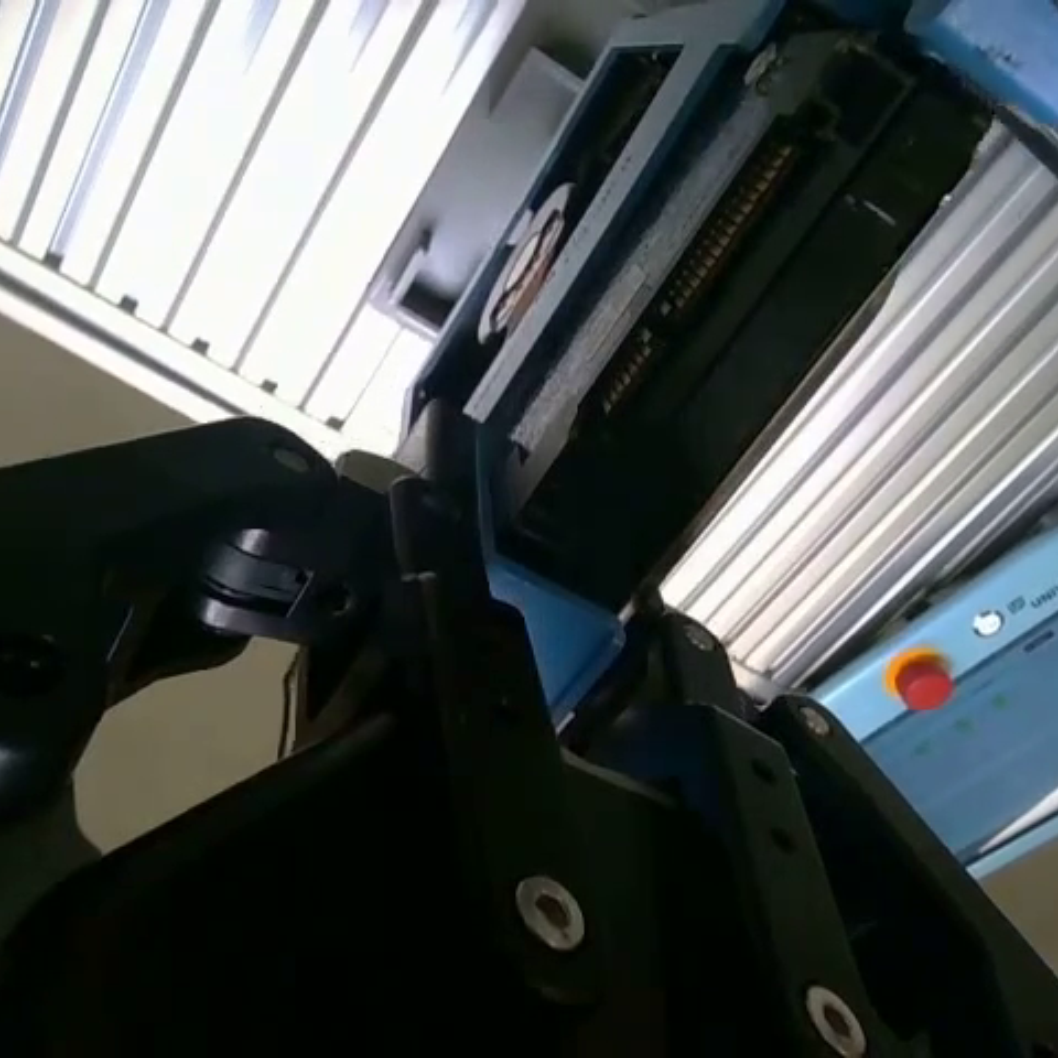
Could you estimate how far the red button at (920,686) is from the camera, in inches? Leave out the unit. 19
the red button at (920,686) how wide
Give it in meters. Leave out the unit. 0.03
